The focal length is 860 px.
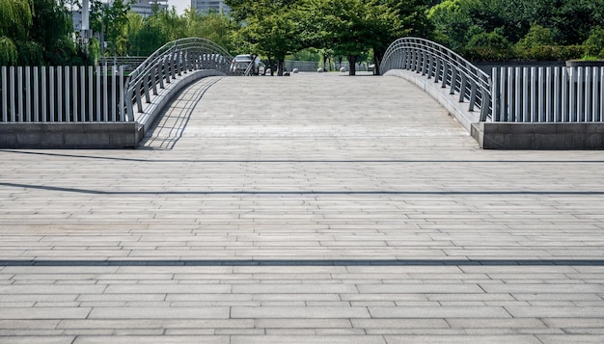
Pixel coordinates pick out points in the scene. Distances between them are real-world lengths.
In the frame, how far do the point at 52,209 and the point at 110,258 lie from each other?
2.91m

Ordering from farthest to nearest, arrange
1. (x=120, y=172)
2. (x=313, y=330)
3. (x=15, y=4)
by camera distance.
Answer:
(x=15, y=4), (x=120, y=172), (x=313, y=330)

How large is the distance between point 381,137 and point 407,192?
7.24 metres

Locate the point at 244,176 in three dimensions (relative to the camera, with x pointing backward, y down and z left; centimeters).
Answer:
(-1241, 7, 83)

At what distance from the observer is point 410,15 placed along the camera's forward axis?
4819cm

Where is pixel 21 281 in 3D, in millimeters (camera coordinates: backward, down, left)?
(-5883, 754, 1920)

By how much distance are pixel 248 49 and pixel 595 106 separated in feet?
145

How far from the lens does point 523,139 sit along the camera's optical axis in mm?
16859

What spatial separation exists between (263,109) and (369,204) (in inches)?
474

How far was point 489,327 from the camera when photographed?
479 cm

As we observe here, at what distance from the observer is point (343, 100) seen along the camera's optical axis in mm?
22969

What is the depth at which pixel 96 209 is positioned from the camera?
933cm

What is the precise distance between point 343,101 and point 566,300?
17.6 metres

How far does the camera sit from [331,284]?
583 centimetres

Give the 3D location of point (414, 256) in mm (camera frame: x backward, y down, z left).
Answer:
(-6812, 674, -892)

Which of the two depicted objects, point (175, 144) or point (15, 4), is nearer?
point (175, 144)

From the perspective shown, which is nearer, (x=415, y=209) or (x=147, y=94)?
(x=415, y=209)

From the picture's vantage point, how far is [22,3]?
28.7m

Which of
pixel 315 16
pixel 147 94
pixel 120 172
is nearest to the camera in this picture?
pixel 120 172

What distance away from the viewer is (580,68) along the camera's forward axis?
17.4 metres

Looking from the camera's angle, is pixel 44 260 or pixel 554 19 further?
pixel 554 19

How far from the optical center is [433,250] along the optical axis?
7.09 meters

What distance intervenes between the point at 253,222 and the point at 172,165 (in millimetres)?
5738
